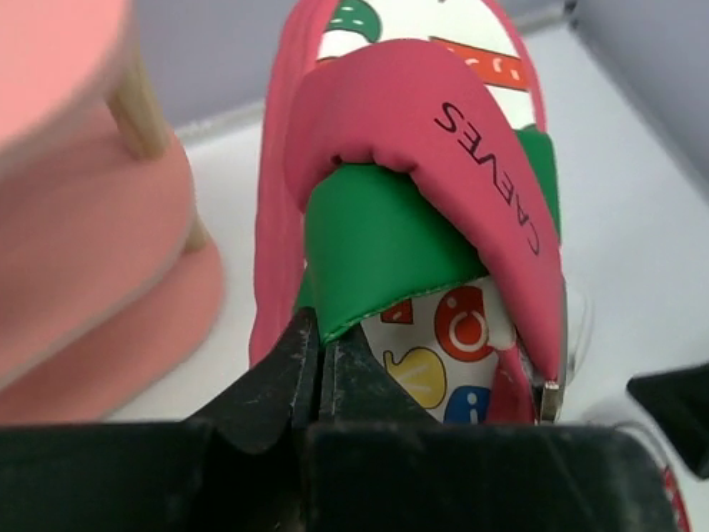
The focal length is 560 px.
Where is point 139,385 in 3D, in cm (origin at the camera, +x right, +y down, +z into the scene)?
(-19.2, 10.7, 49.9)

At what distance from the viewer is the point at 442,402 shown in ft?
0.48

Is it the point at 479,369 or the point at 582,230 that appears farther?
the point at 582,230

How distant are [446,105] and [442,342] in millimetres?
60

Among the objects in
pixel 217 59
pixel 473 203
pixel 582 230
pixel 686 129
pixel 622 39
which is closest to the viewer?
pixel 473 203

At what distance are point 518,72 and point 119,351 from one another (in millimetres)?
444

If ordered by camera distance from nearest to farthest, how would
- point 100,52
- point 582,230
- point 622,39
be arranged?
point 100,52, point 582,230, point 622,39

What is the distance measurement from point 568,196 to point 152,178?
18.38 inches

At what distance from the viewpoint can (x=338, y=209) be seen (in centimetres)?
12.4

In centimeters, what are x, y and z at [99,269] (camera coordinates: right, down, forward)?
(-16.4, 0.2, 35.8)

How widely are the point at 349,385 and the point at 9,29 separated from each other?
0.733ft

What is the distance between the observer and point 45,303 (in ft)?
1.13

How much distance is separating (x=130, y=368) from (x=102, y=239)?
0.18 meters

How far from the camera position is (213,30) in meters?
0.53

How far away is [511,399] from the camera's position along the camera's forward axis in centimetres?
14.5

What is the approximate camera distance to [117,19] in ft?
0.75

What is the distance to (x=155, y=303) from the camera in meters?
0.52

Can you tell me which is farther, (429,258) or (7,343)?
(7,343)

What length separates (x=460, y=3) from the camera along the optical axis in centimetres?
17.5

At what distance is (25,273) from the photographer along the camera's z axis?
352 millimetres

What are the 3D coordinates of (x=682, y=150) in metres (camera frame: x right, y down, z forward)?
(0.406, -0.142, 0.686)

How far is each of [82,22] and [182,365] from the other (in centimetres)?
36.5
